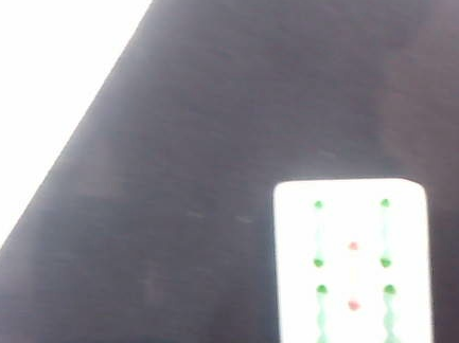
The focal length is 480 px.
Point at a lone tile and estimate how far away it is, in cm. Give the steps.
Location: (354, 273)
Edge pixels: (276, 278), (430, 272)
Apparent span = √((430 - 276)² + (278 - 272)²) = 154 px
Actual span ≈ 3.7 cm
Distance from the camera = focal length · actual span / apparent span = 480 · 3.7 / 154 = 11.5 cm
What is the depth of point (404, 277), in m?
0.115
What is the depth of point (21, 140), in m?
0.153
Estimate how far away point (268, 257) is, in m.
0.141
